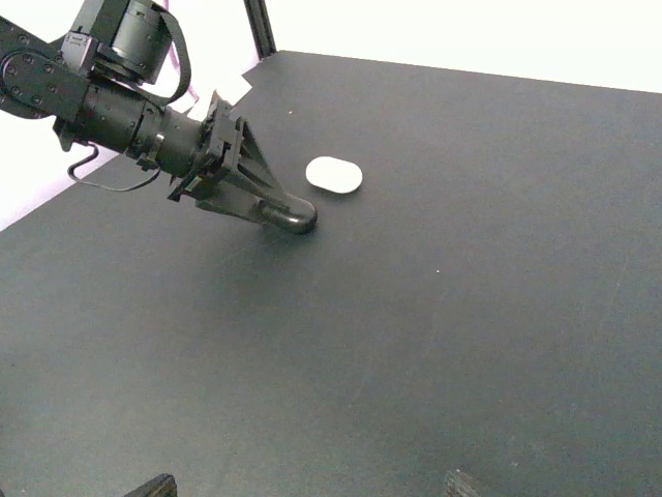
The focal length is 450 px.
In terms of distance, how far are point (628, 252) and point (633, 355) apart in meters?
0.10

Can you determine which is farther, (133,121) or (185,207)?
(185,207)

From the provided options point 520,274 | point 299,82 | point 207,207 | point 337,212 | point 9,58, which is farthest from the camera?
point 299,82

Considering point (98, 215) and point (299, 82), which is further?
point (299, 82)

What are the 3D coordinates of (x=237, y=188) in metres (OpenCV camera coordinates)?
(-0.089, -0.056, 0.419)

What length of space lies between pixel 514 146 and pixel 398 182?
136mm

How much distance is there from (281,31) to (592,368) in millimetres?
782

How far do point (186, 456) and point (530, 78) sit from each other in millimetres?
626

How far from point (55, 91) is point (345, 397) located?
29.9cm

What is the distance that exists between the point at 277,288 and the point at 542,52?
482 mm

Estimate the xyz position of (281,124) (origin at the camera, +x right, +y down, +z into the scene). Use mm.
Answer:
(-71, -176, 637)

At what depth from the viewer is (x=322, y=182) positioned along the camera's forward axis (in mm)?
489

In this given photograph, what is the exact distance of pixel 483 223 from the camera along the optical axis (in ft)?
1.41

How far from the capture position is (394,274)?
1.312ft

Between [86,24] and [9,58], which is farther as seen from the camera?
[86,24]

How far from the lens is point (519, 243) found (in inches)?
15.92

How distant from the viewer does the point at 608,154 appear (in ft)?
1.56

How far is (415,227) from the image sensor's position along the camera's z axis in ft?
1.44

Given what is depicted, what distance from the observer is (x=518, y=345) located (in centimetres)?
33.5

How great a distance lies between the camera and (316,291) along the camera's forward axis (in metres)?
0.40

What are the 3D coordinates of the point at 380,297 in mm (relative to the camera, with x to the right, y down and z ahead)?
(41, 42, 384)

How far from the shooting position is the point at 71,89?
0.31 metres

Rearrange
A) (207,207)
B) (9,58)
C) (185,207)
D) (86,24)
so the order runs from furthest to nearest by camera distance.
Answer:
(185,207) → (207,207) → (86,24) → (9,58)
